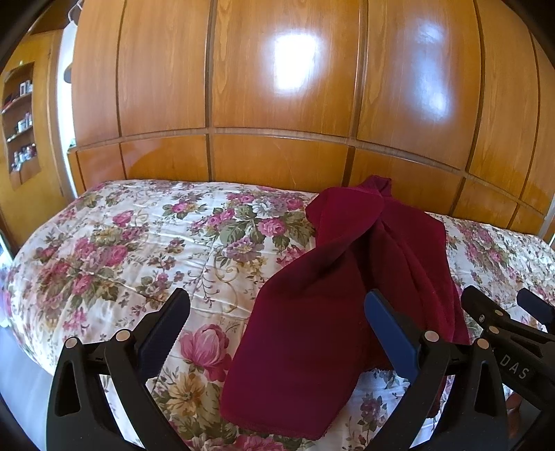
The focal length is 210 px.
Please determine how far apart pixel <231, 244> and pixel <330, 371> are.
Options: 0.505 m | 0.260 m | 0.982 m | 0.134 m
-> 0.260 m
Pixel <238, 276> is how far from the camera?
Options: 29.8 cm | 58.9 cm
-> 29.8 cm
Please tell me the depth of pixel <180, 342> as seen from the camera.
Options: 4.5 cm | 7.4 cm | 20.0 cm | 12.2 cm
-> 20.0 cm
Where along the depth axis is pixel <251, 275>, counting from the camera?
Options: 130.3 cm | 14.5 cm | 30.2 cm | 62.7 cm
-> 30.2 cm
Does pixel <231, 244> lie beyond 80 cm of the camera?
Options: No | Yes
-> No
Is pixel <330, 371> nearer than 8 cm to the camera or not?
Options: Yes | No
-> No
